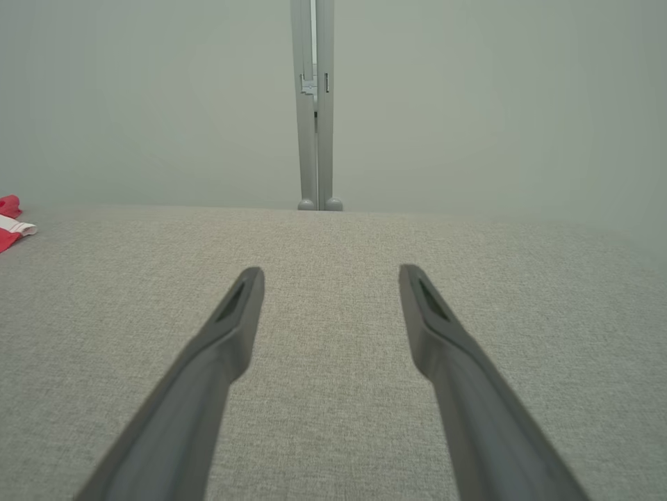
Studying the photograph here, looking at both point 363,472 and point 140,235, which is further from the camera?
point 140,235

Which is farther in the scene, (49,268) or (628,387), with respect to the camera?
(49,268)

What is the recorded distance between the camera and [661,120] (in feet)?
1.987

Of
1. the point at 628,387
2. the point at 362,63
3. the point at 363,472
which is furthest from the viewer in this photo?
the point at 362,63

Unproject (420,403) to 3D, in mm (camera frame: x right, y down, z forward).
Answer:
(53, 94, 212)

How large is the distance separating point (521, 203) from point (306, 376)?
640 millimetres

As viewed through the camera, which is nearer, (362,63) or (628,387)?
(628,387)

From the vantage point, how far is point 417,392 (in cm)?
21.8

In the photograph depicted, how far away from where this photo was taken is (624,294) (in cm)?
31.4

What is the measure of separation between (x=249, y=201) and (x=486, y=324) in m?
0.590

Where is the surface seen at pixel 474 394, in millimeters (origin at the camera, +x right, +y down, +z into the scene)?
(28, 29, 70)

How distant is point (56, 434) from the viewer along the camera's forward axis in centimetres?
18.6

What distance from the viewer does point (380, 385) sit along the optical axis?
8.70 inches

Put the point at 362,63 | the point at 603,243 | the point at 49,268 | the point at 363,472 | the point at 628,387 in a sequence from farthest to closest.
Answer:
the point at 362,63 > the point at 603,243 > the point at 49,268 > the point at 628,387 > the point at 363,472

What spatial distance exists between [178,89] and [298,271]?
542mm

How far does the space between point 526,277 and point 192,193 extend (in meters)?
0.667

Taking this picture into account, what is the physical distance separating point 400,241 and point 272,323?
0.179 metres

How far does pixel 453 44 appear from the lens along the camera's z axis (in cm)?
57.9

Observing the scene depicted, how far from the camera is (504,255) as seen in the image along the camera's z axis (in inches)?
14.25

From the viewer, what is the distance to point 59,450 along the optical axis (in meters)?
0.180

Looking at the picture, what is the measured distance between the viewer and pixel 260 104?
65.7cm

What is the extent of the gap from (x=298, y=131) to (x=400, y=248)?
0.414 m

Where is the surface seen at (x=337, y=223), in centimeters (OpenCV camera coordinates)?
(0.4, -3.3, 41.7)
